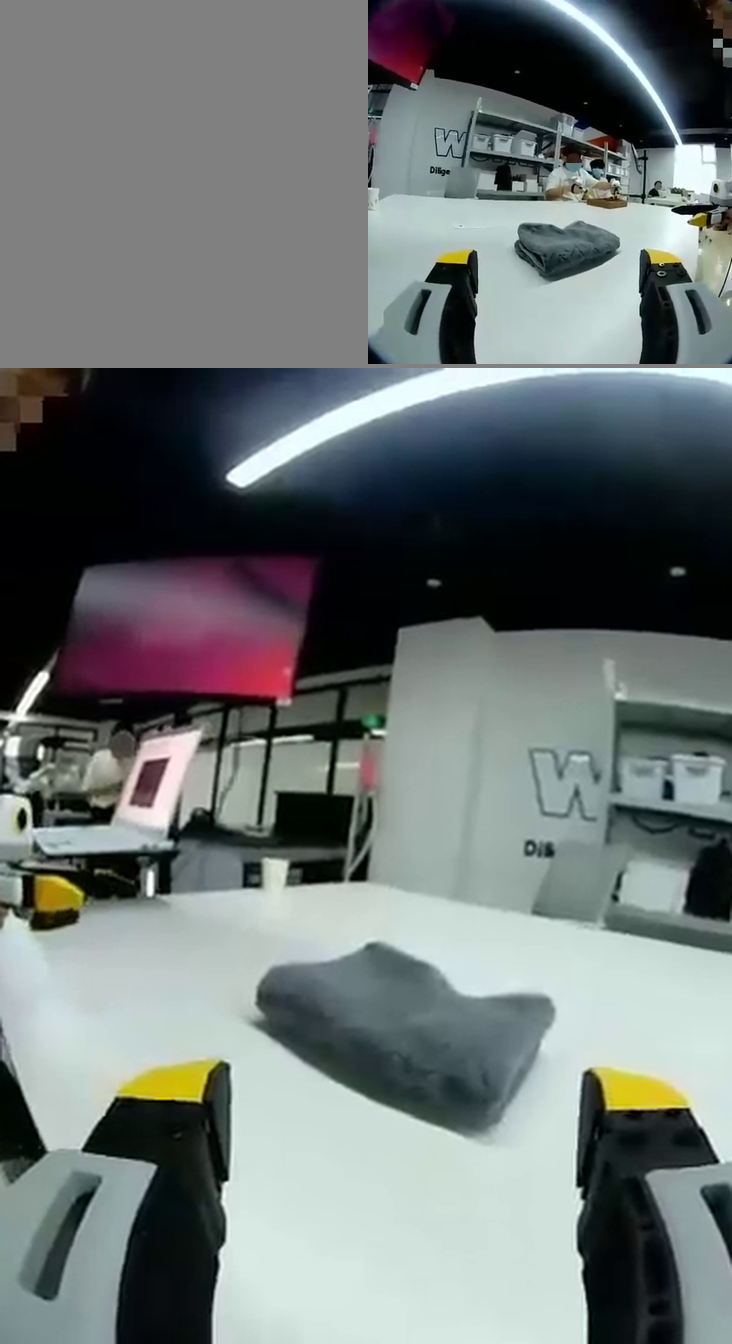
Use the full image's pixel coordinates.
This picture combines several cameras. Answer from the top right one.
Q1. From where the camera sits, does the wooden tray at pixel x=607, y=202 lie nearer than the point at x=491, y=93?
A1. yes

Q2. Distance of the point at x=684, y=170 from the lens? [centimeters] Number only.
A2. 409.1

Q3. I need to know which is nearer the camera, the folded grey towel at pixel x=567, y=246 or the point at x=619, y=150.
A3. folded grey towel at pixel x=567, y=246

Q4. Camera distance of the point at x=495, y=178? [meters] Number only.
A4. 2.433

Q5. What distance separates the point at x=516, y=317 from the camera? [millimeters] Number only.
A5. 152

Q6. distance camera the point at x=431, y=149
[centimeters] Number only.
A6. 203.8

